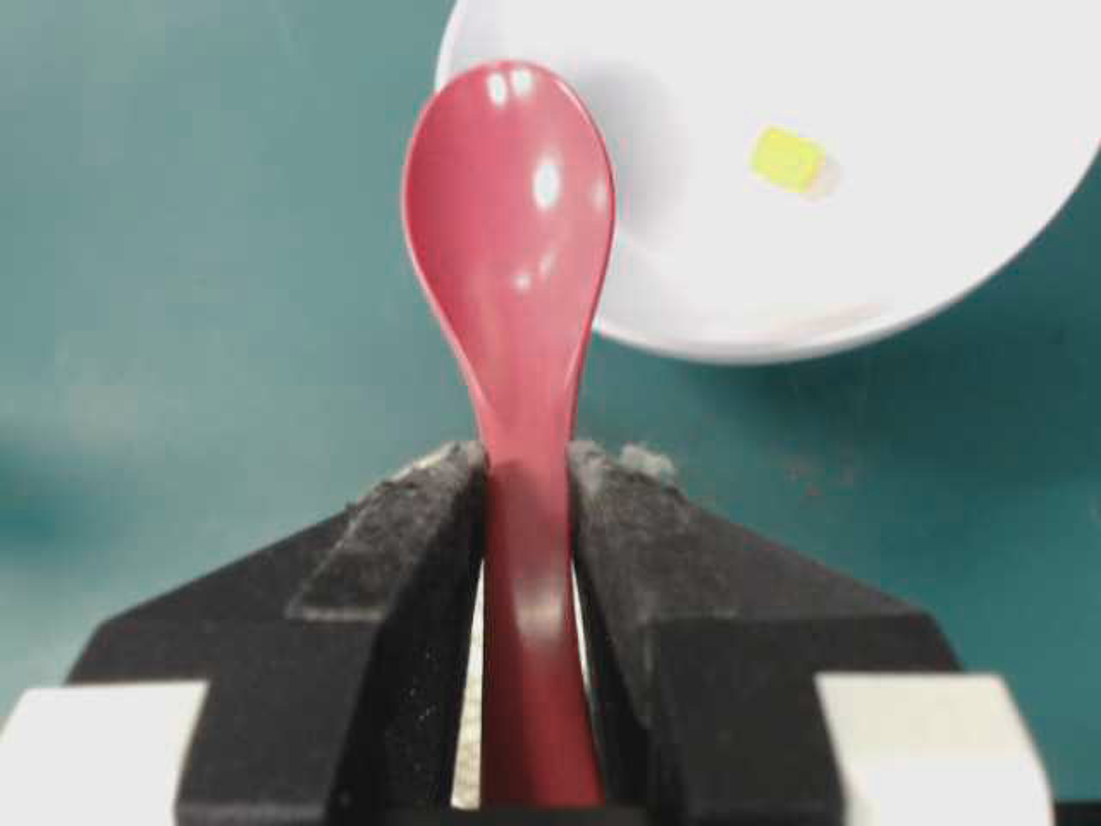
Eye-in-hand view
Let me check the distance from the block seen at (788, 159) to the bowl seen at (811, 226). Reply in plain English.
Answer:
About 19 mm.
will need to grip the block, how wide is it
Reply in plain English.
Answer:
Close to 13 mm.
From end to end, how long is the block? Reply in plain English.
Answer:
I'd say 19 mm.
